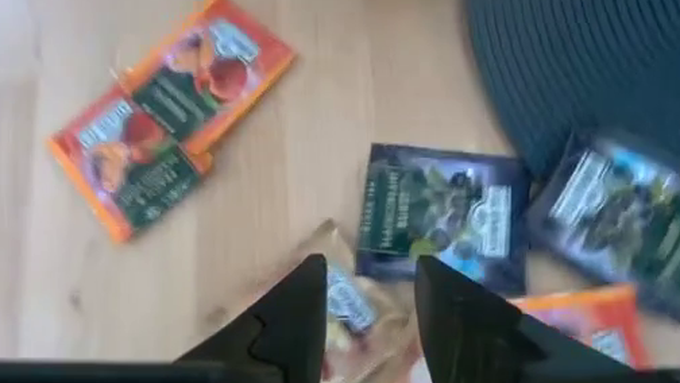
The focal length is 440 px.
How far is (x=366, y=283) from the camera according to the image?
20.0cm

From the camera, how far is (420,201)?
0.206 meters

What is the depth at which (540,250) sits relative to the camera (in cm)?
19.6

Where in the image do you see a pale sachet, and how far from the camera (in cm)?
[340,293], 19.7 cm

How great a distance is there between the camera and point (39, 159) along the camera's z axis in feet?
0.768

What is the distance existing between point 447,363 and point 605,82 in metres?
0.188

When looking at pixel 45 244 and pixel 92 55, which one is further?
pixel 92 55

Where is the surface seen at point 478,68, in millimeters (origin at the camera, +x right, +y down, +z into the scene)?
(69, -62, 224)

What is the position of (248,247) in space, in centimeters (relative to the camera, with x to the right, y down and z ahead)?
(-4.4, 2.7, 21.2)

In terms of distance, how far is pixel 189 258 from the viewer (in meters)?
0.213

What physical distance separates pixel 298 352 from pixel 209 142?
176 mm

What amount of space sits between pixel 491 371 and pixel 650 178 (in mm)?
176

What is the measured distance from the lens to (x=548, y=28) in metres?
0.223

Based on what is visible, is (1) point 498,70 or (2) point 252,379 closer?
(2) point 252,379

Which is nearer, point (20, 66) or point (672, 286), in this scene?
point (672, 286)

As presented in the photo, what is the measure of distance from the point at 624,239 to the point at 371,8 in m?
0.166

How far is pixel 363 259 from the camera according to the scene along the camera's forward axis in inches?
7.98

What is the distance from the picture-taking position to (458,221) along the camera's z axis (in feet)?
0.662
